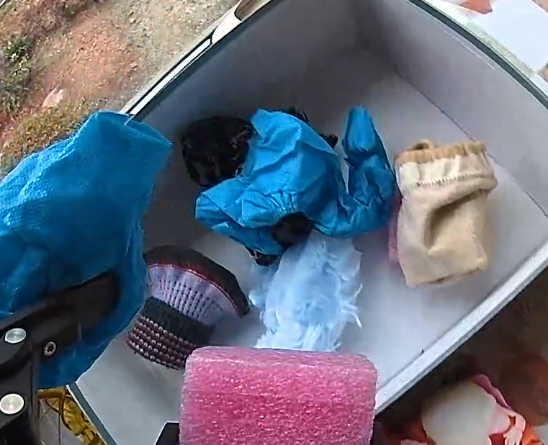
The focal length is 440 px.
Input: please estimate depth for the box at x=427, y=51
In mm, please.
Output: 250 mm
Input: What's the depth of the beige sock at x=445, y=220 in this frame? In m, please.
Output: 0.217 m
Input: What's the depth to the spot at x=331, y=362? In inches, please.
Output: 4.0 in
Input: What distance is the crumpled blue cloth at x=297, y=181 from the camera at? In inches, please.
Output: 9.1 in
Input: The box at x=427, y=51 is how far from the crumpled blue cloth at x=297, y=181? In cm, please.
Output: 12.0 cm
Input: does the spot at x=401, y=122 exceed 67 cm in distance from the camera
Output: no
